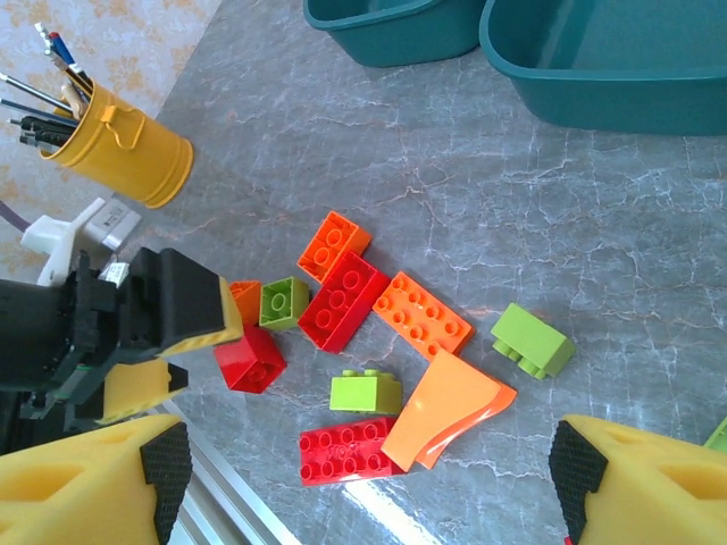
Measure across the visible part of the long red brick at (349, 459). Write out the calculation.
Physical size: about 3.0 cm
Edge pixels: (344, 425), (352, 479)
Size in the image = sqrt((352 - 344)^2 + (479 - 425)^2) = 55 px
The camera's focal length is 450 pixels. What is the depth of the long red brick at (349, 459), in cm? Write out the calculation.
Distance = focal length * physical size / size in the image = 450 * 3.0 / 55 = 24.5 cm
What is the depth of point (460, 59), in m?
0.338
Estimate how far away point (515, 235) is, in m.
0.268
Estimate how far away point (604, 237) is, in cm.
24.0
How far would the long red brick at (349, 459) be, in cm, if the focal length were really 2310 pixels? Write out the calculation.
Distance = focal length * physical size / size in the image = 2310 * 3.0 / 55 = 126.0 cm
